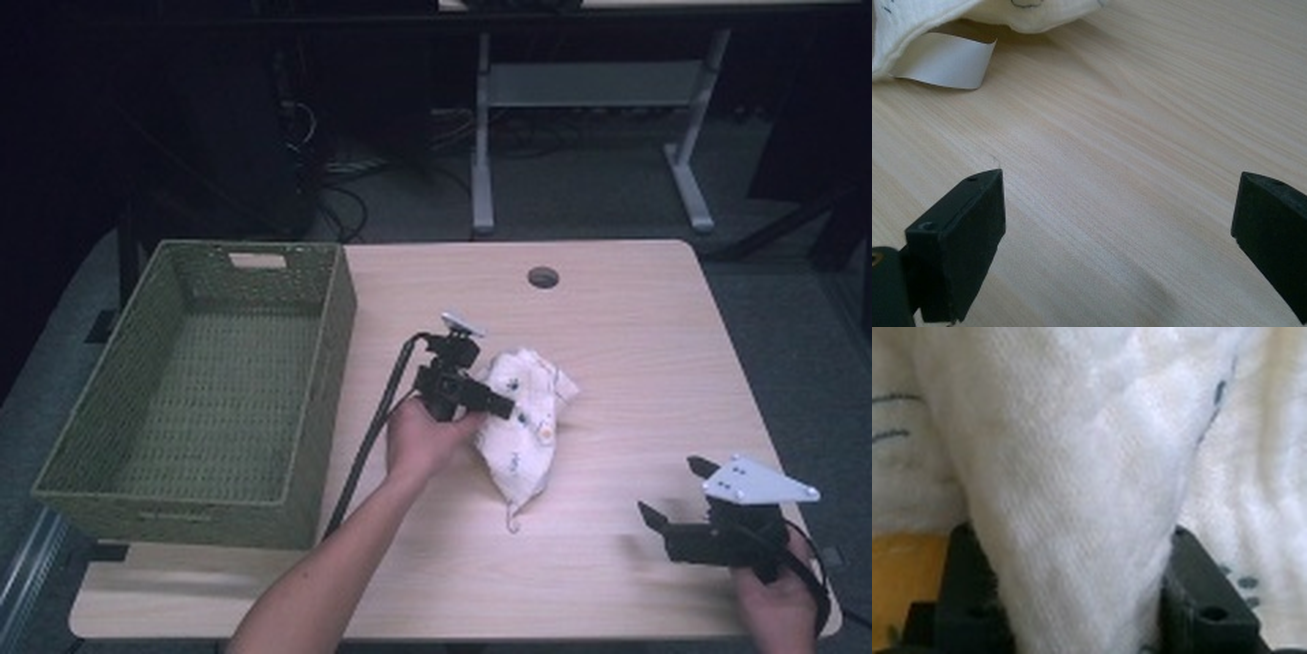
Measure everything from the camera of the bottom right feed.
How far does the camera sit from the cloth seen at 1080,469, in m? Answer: Around 0.080 metres.
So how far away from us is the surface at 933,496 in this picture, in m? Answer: Around 0.095 metres.
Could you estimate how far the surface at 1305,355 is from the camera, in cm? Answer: Around 11.9 centimetres.
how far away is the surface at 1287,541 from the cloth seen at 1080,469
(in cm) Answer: Around 5.6 centimetres.
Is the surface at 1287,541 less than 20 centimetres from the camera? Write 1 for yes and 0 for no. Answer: 1
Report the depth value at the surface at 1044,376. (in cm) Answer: Around 8.0 centimetres.
